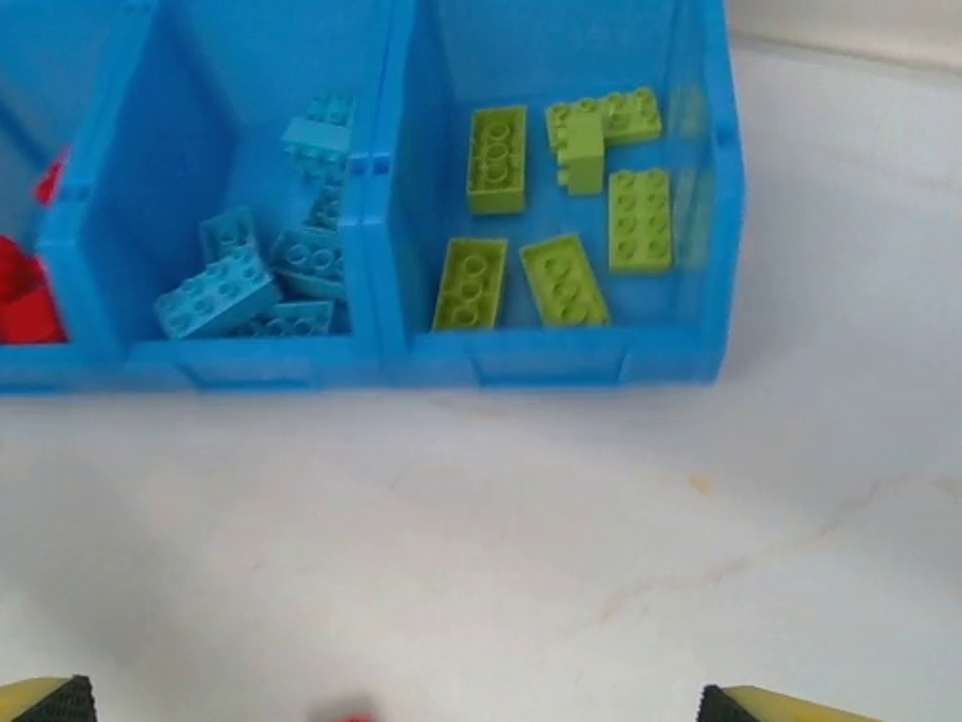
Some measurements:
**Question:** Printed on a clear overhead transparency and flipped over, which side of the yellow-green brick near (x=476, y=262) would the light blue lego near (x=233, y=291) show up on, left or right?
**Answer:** Right.

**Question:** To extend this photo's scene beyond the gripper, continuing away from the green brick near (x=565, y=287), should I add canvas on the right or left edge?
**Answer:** Left.

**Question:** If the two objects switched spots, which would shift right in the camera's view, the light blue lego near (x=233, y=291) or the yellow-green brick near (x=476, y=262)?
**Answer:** The light blue lego.

